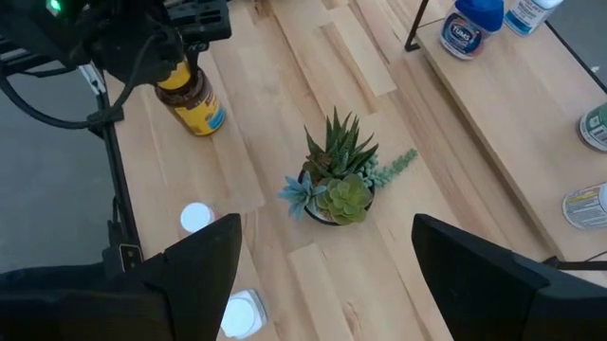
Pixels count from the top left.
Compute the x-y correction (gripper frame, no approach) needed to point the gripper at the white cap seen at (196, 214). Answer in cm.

Left 14.5 centimeters, down 13.1 centimeters

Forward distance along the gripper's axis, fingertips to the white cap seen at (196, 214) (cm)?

25.1 centimeters

